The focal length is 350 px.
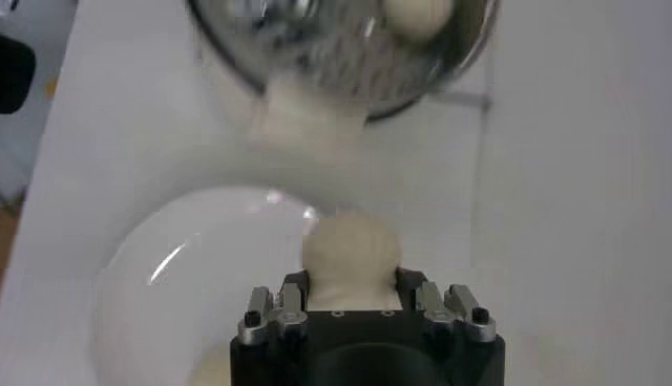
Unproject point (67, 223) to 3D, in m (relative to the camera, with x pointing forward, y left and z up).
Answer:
(0.376, 0.298, -0.027)

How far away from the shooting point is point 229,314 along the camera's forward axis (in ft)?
1.39

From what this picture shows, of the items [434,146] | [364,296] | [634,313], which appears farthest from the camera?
[434,146]

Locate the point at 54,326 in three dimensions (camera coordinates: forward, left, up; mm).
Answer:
(365, 303, -136)

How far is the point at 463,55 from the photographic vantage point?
12.62 inches

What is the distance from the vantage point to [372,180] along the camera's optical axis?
50.6cm

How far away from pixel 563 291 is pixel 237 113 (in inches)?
18.22

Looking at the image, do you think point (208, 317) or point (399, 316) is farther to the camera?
point (208, 317)

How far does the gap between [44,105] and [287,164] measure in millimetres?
722

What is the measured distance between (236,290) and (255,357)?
1.014 ft

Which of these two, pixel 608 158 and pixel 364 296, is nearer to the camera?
pixel 364 296

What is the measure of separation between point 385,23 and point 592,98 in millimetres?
291

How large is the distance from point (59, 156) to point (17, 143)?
0.60 metres

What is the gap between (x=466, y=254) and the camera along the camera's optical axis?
0.56 metres

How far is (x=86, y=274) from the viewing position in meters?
0.38

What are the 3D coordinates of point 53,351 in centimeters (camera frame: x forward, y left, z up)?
(36.3, 30.3, -16.2)

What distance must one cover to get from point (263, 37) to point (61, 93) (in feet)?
0.82

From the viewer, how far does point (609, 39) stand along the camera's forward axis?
1.436ft

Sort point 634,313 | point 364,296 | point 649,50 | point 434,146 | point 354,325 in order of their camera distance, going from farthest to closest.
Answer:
1. point 434,146
2. point 649,50
3. point 634,313
4. point 364,296
5. point 354,325

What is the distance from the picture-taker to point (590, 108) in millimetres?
437

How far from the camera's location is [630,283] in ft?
1.18

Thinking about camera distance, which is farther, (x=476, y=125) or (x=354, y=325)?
(x=476, y=125)

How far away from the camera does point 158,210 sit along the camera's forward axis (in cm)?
40.7
